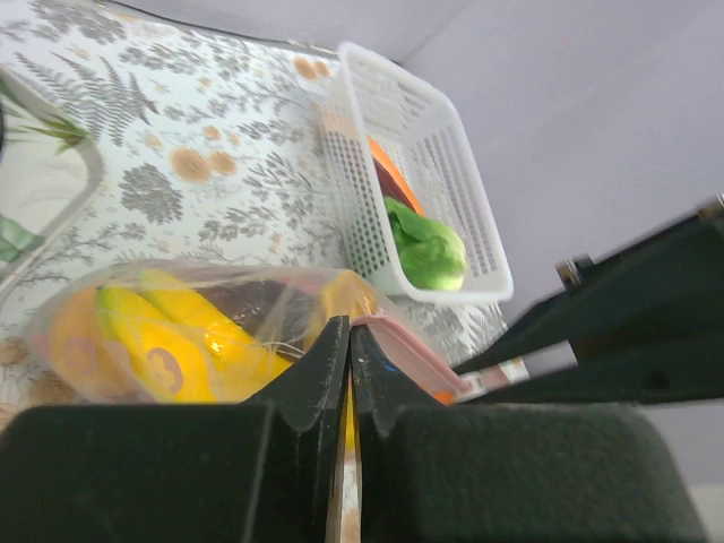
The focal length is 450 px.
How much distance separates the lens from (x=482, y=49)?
781mm

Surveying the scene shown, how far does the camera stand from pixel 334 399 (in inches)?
3.22

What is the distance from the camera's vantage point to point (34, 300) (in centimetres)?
32.6

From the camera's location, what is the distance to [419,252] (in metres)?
0.508

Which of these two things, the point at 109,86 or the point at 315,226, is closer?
the point at 109,86

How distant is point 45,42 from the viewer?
39.9 cm

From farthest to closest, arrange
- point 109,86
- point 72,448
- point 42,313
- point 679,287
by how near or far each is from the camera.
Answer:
point 109,86 → point 42,313 → point 679,287 → point 72,448

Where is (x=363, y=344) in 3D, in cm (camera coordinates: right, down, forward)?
(0.3, 1.8, 11.6)

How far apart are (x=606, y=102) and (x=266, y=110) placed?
1.713 feet

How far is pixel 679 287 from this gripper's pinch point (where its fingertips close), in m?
0.119

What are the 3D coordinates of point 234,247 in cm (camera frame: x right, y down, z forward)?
(-12.3, -3.0, 46.3)

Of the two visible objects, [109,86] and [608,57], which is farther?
[608,57]

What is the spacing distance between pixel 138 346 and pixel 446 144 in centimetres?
60.1

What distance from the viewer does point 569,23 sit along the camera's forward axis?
2.268 feet

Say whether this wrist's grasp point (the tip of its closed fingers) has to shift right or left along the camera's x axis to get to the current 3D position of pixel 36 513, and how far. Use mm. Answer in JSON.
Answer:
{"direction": "left", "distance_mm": 19}

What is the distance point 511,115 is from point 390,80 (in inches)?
10.46

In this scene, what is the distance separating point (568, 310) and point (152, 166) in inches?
15.62

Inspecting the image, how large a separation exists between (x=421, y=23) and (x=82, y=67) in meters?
0.581

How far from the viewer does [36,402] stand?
0.306 metres

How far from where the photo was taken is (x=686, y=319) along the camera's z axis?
157 mm

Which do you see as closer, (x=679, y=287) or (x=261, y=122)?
(x=679, y=287)

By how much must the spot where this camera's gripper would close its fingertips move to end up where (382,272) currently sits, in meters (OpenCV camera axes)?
(0.034, -0.022, 0.344)

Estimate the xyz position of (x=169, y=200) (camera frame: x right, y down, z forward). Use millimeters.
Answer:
(-179, -73, 430)

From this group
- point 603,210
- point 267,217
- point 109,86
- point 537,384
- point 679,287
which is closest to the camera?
point 679,287

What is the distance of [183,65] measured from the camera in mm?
501

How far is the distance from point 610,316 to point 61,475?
0.184m

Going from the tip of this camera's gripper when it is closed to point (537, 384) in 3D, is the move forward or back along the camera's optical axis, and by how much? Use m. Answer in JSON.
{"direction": "forward", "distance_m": 0.035}
